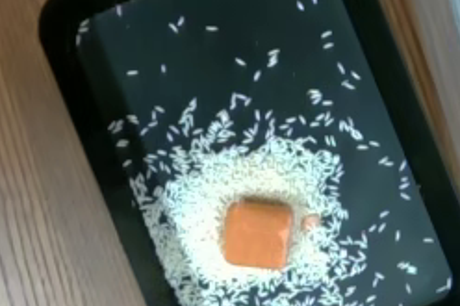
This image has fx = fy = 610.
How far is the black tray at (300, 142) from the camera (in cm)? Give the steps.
Actual span ≈ 20.0 cm
Opposite edges: (113, 217), (415, 97)
Apparent span = √((415 − 113)² + (217 − 97)²) = 325 px
Depth = focal length × actual span / apparent span = 610 × 20.0 / 325 = 37.5 cm
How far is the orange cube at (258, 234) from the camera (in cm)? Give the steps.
Actual span ≈ 3.8 cm
Opposite edges: (226, 231), (290, 238)
Apparent span = √((290 − 226)² + (238 − 231)²) = 64 px
Depth = focal length × actual span / apparent span = 610 × 3.8 / 64 = 36.2 cm
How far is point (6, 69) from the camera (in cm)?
39.2
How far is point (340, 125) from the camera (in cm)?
37.4
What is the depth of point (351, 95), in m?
0.373
